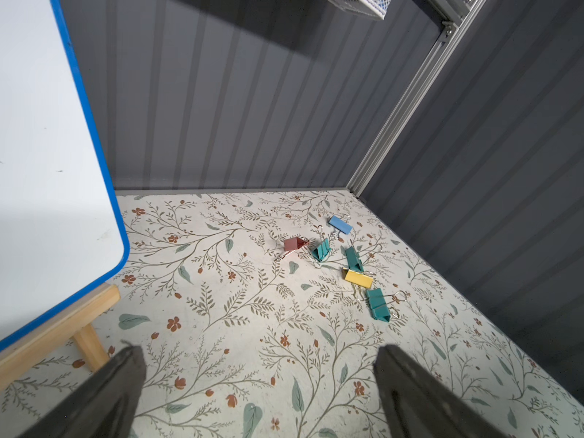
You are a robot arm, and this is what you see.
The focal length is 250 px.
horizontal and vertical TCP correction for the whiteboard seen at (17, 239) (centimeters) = 15.2 left, 0.7 up
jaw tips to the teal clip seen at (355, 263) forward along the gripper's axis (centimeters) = 32.5
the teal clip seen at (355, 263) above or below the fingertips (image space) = above
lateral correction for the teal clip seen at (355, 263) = right
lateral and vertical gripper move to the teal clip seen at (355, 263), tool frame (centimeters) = 19.1 right, 20.0 down
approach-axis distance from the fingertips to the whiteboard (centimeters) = 7.1
